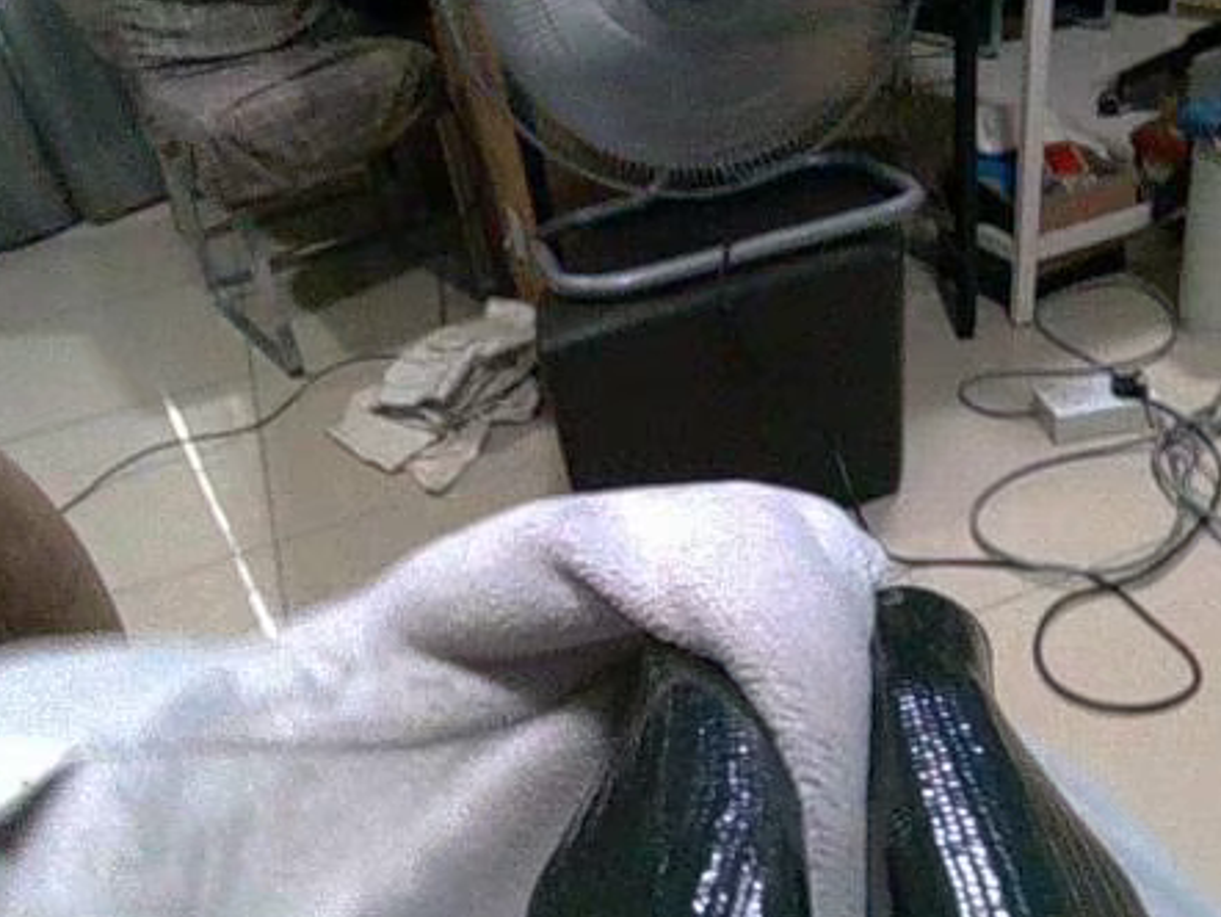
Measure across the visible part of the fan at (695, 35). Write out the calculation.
True size ≈ 41.8 cm
Endpoints: (451, 35), (907, 35)
Apparent size = 907 − 451 = 456 px
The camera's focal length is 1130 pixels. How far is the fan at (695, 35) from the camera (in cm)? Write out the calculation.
Distance = focal length × true size ÷ apparent size = 1130 × 41.8 ÷ 456 = 103.6 cm
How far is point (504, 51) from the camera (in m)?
0.985
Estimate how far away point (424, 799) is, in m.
0.114
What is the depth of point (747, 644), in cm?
7.5
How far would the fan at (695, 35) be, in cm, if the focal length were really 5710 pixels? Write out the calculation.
Distance = focal length × true size ÷ apparent size = 5710 × 41.8 ÷ 456 = 523.4 cm
